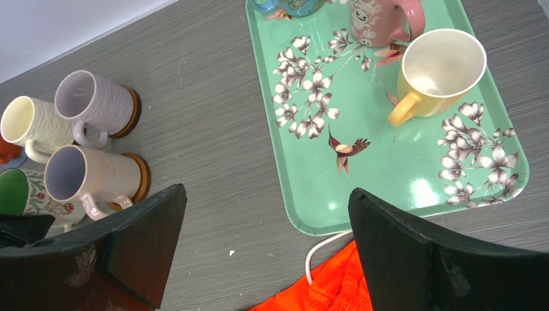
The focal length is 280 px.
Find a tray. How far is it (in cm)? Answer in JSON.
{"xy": [450, 168], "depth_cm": 37.0}
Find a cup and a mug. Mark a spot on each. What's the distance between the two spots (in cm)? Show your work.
Cup: pixel (443, 66), depth ≈ 35.0 cm
Mug: pixel (380, 16), depth ≈ 35.2 cm
Gap across the image ≈ 10.1 cm
Depth gap = 35.2 - 35.0 = 0.2 cm
Distance = √(gap across the image² + depth gap²) = √(10.1² + 0.2²) = 10.1 cm
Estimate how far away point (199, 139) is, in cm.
49.9
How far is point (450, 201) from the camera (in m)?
0.363
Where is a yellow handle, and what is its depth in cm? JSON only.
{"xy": [401, 115], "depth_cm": 31.5}
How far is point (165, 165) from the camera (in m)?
0.511
